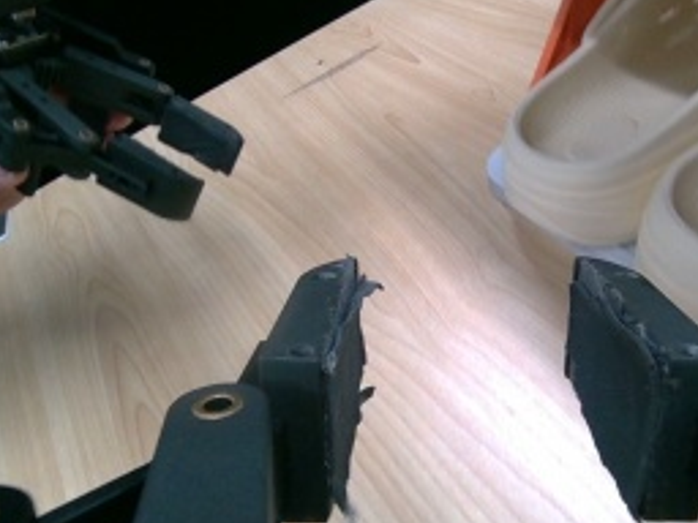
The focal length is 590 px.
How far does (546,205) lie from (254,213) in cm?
19.9

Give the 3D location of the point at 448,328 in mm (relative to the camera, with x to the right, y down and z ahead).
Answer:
(49, 33, 285)

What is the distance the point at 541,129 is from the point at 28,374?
0.315 metres

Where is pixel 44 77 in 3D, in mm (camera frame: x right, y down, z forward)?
(-134, -82, 283)

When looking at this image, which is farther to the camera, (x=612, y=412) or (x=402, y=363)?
(x=402, y=363)

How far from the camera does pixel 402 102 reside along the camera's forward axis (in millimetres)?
423

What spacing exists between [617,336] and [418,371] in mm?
200

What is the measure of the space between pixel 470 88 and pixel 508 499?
0.283 metres

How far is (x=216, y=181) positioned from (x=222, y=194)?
0.019 m

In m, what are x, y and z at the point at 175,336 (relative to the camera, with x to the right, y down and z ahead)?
(-0.095, 0.042, 0.342)

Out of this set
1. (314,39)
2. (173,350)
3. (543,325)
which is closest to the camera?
(543,325)

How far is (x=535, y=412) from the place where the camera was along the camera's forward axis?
0.794 feet

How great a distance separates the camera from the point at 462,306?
0.951ft

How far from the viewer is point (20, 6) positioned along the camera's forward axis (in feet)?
0.910

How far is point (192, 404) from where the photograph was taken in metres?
0.071

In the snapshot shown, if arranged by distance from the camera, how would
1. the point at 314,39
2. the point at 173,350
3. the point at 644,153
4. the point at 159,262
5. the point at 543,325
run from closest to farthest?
the point at 644,153, the point at 543,325, the point at 173,350, the point at 159,262, the point at 314,39

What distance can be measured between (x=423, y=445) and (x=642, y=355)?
190mm

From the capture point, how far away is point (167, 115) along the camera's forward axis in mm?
303

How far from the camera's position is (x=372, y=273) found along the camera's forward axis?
32.5cm

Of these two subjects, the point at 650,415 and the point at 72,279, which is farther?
the point at 72,279

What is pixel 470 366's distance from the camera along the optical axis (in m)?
0.267

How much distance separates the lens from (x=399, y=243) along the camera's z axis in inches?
13.08

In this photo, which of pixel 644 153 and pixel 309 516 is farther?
pixel 644 153
